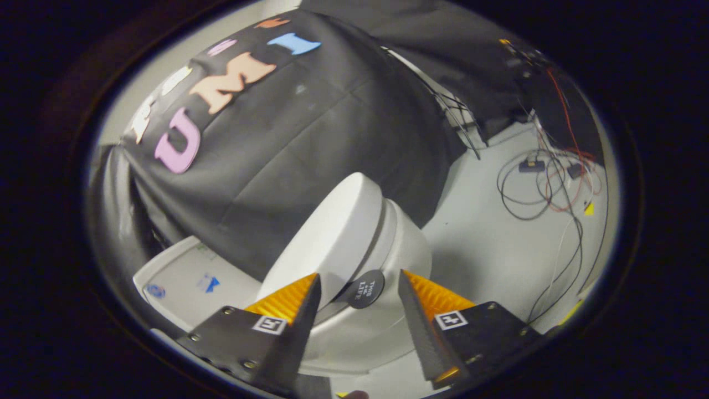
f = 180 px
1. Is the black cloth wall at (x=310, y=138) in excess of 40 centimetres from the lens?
Yes.
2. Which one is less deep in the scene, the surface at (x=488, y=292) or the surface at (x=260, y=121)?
The surface at (x=488, y=292).
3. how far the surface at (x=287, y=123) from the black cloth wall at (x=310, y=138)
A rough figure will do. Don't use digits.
Twelve centimetres.
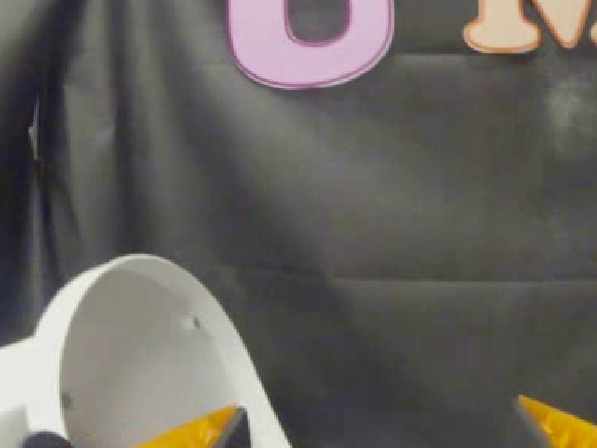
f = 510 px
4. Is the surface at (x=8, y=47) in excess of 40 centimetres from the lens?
Yes.
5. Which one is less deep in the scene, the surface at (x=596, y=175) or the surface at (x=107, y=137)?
The surface at (x=596, y=175).
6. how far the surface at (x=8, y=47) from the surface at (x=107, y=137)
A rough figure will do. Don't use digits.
Twenty-four centimetres.
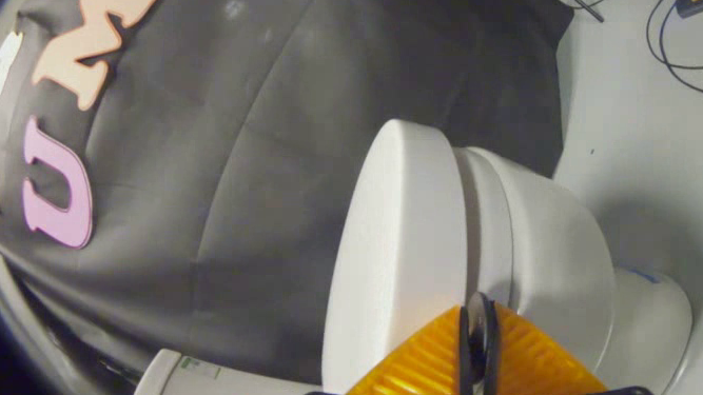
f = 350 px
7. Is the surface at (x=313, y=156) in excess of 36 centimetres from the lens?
Yes.
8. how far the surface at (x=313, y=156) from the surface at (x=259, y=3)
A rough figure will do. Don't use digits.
Thirty-nine centimetres.
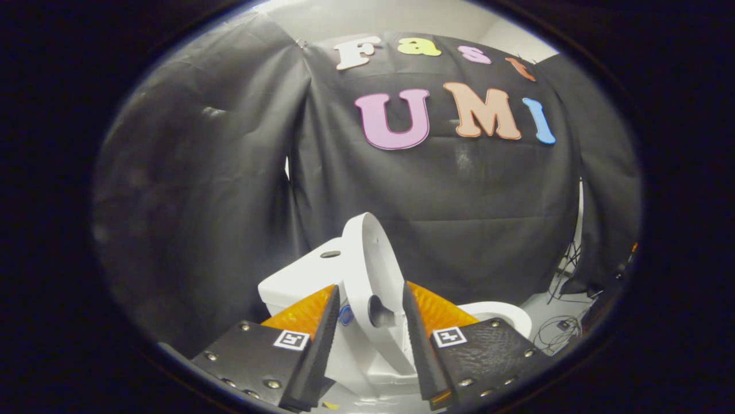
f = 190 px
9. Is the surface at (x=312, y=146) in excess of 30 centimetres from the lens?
Yes.
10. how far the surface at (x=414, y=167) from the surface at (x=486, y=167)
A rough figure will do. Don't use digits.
Thirty-one centimetres.
